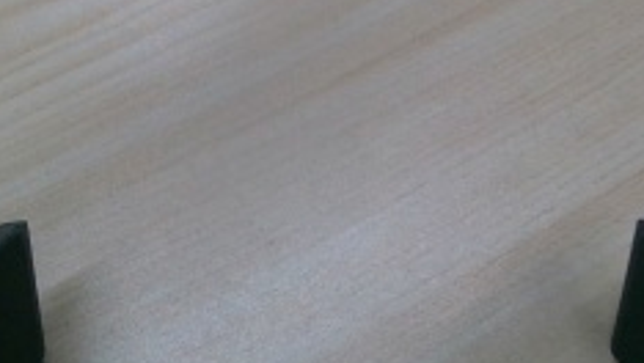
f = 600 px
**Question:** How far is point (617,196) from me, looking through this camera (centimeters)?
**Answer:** Roughly 11.9 cm.

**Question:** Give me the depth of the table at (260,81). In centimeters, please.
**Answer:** Roughly 12.6 cm.

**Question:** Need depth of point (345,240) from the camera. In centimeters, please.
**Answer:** Roughly 11.0 cm.

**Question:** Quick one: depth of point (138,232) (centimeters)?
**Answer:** Roughly 10.7 cm.

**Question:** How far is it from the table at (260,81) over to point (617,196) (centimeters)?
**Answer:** Roughly 7.3 cm.

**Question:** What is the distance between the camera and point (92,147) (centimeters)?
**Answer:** Roughly 11.5 cm.

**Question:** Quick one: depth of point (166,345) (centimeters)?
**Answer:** Roughly 9.8 cm.

